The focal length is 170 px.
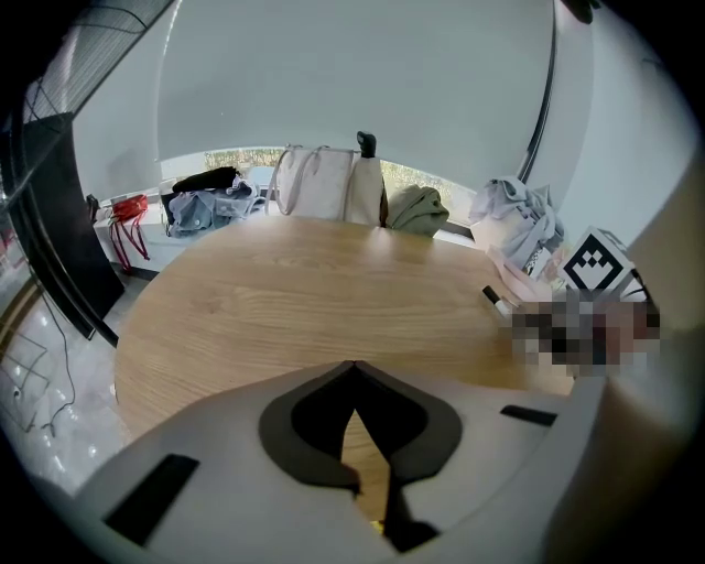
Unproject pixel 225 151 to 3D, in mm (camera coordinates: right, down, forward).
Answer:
(-508, -520, 463)

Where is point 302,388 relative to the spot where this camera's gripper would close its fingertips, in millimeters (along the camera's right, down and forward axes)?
(-32, -1, -39)

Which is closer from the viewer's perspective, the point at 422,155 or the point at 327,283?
the point at 327,283

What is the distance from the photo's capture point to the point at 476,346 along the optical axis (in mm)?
184

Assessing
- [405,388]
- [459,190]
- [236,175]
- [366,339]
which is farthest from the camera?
[459,190]

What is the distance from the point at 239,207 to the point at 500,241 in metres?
0.947

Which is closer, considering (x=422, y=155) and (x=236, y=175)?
(x=236, y=175)

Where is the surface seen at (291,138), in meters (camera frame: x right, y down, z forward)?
(-0.219, -0.514, 0.467)

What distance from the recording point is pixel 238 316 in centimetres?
16.4

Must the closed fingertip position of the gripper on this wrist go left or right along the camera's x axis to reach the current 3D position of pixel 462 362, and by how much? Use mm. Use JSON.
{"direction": "right", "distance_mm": 121}

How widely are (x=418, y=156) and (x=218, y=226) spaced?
759 millimetres

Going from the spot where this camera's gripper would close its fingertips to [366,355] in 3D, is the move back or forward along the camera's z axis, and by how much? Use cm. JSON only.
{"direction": "forward", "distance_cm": 4.9}

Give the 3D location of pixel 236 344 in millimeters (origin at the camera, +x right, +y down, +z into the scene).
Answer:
(-115, 62, 140)

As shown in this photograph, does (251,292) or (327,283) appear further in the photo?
(327,283)

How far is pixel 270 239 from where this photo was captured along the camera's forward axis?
11.90 inches

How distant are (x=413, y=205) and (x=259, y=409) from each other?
50.5cm

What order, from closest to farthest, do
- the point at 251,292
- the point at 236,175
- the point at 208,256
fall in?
the point at 251,292 < the point at 208,256 < the point at 236,175

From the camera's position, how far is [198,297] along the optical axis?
168mm

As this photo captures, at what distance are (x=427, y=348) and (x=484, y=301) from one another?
189mm

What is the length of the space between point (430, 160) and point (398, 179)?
0.512ft

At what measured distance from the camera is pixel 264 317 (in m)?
0.171

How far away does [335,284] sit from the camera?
9.20 inches

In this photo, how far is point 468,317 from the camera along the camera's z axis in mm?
225

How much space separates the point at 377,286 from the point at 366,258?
0.258 feet

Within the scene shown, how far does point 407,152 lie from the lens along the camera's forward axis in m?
0.530

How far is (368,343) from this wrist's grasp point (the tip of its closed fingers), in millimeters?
63

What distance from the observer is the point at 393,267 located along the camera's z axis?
29.7 centimetres
